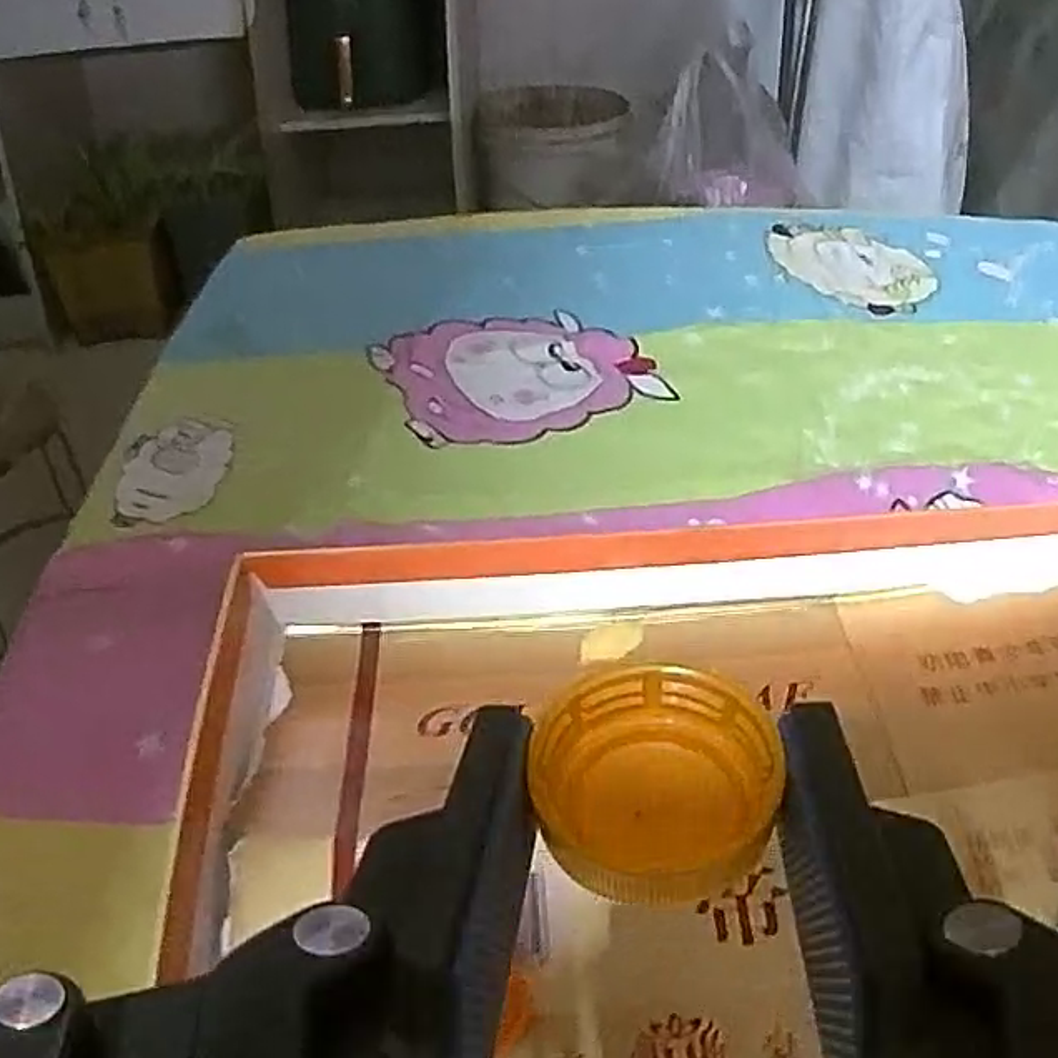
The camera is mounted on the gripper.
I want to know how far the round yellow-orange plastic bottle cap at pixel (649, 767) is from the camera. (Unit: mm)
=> 108
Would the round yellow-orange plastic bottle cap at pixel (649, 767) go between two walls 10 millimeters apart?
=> no
